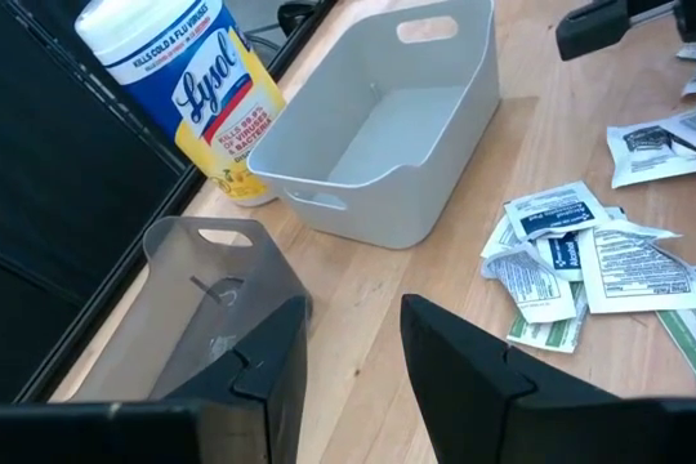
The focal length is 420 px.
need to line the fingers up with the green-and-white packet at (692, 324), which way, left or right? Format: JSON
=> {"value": "right"}
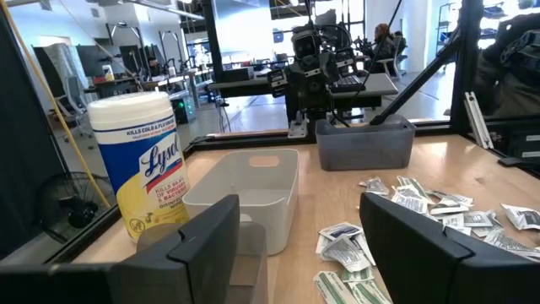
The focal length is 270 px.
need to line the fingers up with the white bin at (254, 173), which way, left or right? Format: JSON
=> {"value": "left"}
